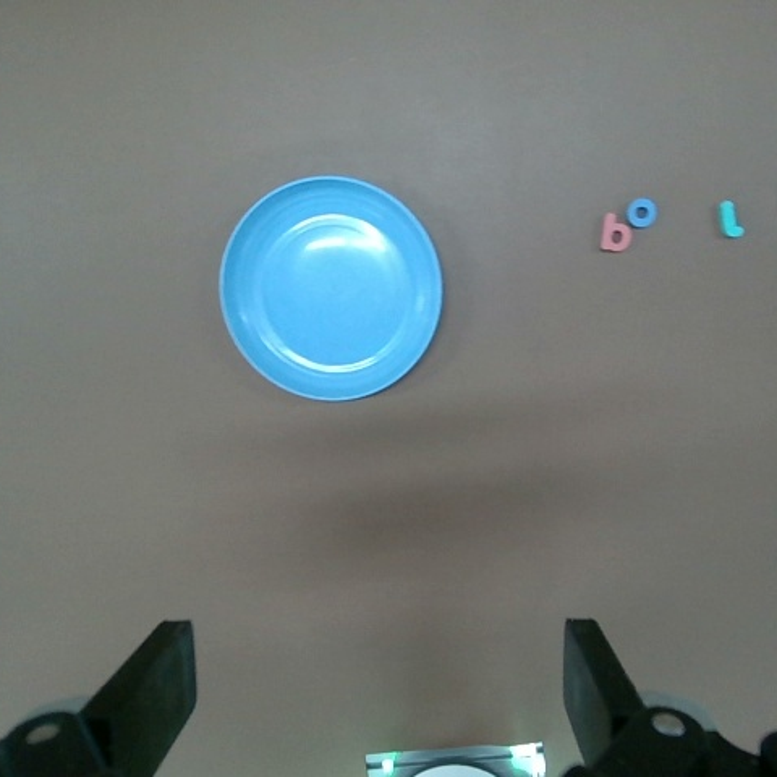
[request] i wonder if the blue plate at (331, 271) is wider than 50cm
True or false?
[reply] false
